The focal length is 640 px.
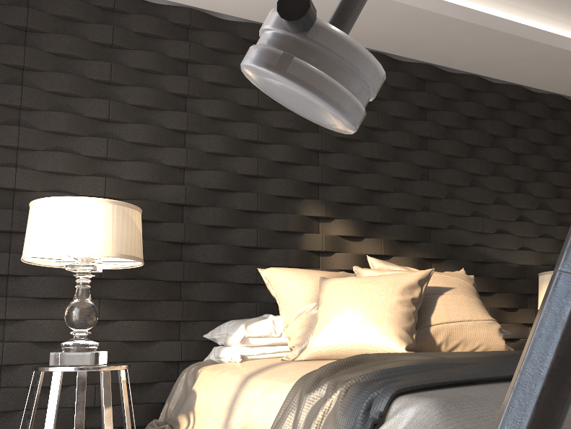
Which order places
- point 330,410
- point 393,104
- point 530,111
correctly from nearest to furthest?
point 330,410, point 393,104, point 530,111

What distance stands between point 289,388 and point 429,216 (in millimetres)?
2202

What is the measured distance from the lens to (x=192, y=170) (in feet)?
11.2

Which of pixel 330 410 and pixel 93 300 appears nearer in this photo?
pixel 330 410

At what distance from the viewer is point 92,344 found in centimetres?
251

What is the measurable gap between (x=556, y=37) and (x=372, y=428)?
332 centimetres

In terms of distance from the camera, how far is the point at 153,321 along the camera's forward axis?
124 inches

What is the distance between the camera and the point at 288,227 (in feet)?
11.6

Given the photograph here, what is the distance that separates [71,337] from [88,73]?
131 centimetres

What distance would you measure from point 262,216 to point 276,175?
25cm

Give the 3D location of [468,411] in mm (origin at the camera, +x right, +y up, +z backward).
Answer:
(402, -432, -1362)

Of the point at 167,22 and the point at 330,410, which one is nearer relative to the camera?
the point at 330,410

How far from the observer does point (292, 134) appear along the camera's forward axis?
12.1 ft

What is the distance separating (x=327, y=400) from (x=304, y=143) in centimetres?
222

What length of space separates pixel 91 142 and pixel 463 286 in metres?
1.92

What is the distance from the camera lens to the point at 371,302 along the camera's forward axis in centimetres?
248

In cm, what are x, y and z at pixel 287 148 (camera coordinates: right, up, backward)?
(1, 37, -363)

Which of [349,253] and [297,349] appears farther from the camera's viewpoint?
[349,253]

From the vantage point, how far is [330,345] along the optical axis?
2.47m

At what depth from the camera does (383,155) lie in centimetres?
390

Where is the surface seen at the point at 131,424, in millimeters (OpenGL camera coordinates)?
(-726, -992, -3022)

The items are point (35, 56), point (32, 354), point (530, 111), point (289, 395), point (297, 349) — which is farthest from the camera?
point (530, 111)

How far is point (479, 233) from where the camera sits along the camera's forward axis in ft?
13.7
